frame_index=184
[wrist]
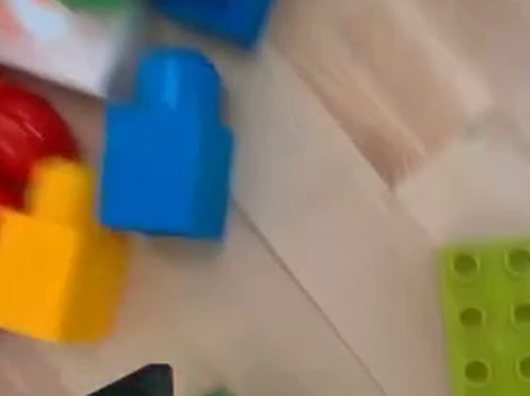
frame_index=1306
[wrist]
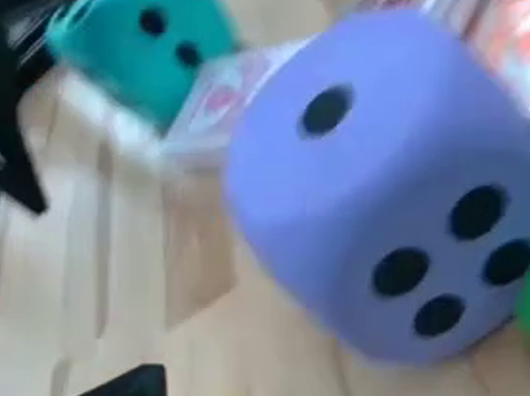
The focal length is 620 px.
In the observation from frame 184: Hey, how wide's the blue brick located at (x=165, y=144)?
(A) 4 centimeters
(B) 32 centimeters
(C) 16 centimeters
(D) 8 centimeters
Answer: A
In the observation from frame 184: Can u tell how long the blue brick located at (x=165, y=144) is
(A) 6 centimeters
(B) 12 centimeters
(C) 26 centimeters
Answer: A
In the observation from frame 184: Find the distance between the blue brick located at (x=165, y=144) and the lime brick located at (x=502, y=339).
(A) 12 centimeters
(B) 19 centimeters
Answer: A
